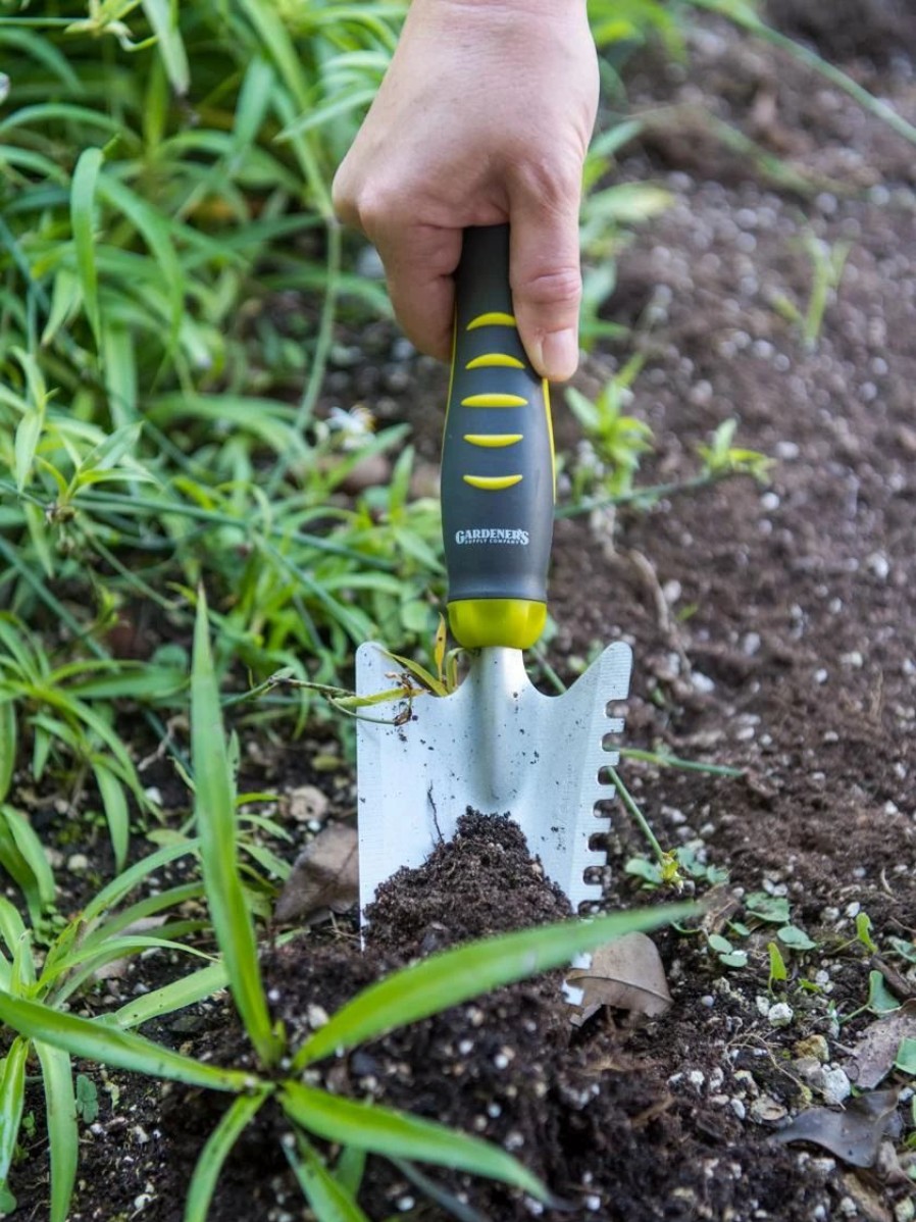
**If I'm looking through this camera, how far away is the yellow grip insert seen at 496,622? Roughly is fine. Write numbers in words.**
sixty-six centimetres

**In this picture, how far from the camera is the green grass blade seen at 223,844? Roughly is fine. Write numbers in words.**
fifty-five centimetres

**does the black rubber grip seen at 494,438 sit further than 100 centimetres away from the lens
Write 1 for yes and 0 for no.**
0

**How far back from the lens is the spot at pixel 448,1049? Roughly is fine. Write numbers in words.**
fifty-six centimetres

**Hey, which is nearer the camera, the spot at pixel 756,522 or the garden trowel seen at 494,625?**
the garden trowel seen at 494,625

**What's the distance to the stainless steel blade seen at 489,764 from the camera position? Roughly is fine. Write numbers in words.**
sixty-seven centimetres

